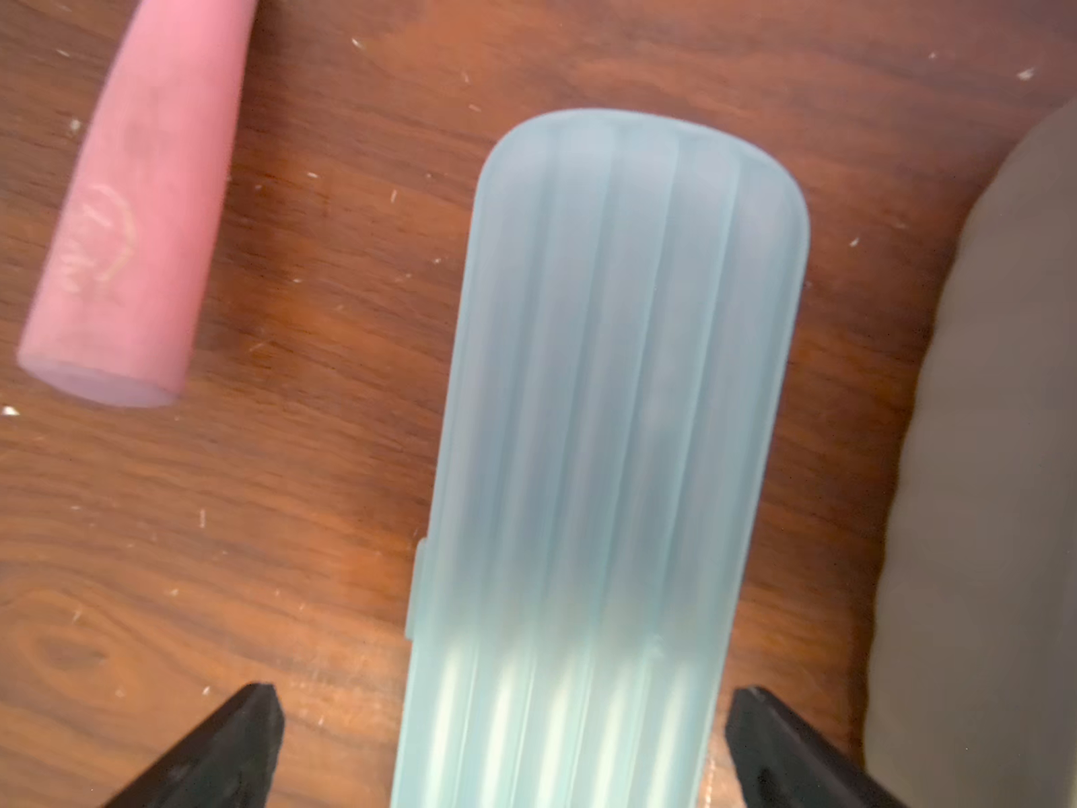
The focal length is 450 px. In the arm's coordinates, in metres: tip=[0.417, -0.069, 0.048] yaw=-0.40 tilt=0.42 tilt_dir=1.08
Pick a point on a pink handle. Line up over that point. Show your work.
Pink handle: at (106, 343)
Going straight down, the gripper lands at: (499, 632)
Error right in the picture ≈ -0.077 m
Error up in the picture ≈ 0.066 m
Picture right, in the arm's axes = (cos(yaw), sin(yaw)) = (cos(-0.40), sin(-0.40)) = (0.921, -0.389)
Picture up, in the arm's axes = (-sin(yaw), cos(yaw)) = (0.389, 0.921)
Move = error right × picture right + error up × picture up = -0.077 × (0.921, -0.389) + 0.066 × (0.389, 0.921) = (-0.045, 0.091) m
Target = tip + move = (0.417, -0.069) + (-0.045, 0.091) = (0.372, 0.022) m
Distance to move = √((-0.045)² + 0.091²) = 0.102 m
Lined up before the move (within 0.02 m)? 0.102 ≥ 0.02, so no
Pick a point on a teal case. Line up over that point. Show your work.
Teal case: at (639, 245)
Going straight down, the gripper lands at: (499, 632)
Error right in the picture ≈ 0.035 m
Error up in the picture ≈ 0.092 m
Picture right, in the arm's axes = (cos(yaw), sin(yaw)) = (cos(-0.40), sin(-0.40)) = (0.921, -0.389)
Picture up, in the arm's axes = (-sin(yaw), cos(yaw)) = (0.389, 0.921)
Move = error right × picture right + error up × picture up = 0.035 × (0.921, -0.389) + 0.092 × (0.389, 0.921) = (0.068, 0.071) m
Target = tip + move = (0.417, -0.069) + (0.068, 0.071) = (0.485, 0.002) m
Distance to move = √(0.068² + 0.071²) = 0.098 m
Lined up before the move (within 0.02 m)? 0.098 ≥ 0.02, so no
